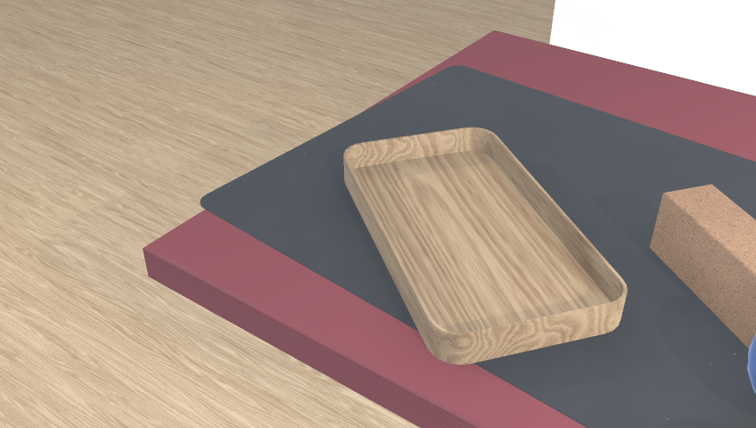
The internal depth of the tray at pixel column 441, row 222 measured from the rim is 2.1 cm.
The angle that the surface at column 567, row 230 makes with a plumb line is 0 degrees.
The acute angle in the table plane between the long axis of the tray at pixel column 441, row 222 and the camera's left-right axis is 73 degrees.
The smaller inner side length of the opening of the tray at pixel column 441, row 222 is 12.3 cm.
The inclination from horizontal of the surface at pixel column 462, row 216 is 0 degrees.
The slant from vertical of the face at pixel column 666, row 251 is 0 degrees.
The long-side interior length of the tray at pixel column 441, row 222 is 22.6 cm.
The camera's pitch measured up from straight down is 55 degrees.
